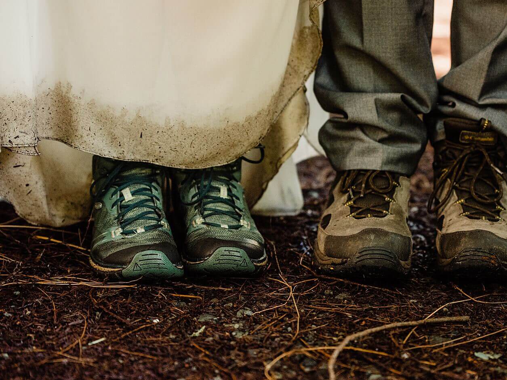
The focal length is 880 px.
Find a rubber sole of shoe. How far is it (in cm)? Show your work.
Position in the image: (363, 263)
Edge pixels: (314, 261), (409, 266)
Apparent span = sqrt((409 - 314)^2 + (266 - 261)^2) = 95 px
Actual span ≈ 11.3 cm
Depth = focal length * actual span / apparent span = 880 * 11.3 / 95 = 104.7 cm
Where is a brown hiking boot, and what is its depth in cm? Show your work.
Position in the image: (476, 205)
Edge pixels: (458, 118), (492, 277)
Apparent span = sqrt((492 - 458)^2 + (277 - 118)^2) = 163 px
Actual span ≈ 20.6 cm
Depth = focal length * actual span / apparent span = 880 * 20.6 / 163 = 111.2 cm
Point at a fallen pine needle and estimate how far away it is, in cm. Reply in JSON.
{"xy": [488, 334], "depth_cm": 95.9}
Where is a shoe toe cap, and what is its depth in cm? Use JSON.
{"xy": [483, 246], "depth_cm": 105.3}
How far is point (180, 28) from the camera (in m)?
1.032
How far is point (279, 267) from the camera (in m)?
1.111
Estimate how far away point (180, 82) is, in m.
1.049
